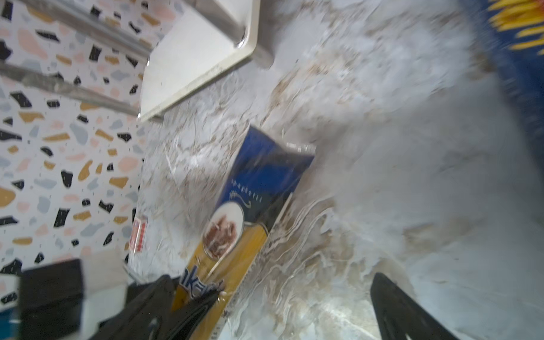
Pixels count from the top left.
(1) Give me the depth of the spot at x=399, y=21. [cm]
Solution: 21.6 centimeters.
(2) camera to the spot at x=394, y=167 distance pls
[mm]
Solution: 199 millimeters.
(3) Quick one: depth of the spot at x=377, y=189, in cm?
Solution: 20.6 centimeters.
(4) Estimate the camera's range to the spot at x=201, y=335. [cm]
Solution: 21.2 centimeters.
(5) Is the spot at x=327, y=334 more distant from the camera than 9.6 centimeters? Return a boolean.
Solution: True
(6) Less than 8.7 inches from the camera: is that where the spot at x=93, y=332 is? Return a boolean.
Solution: True
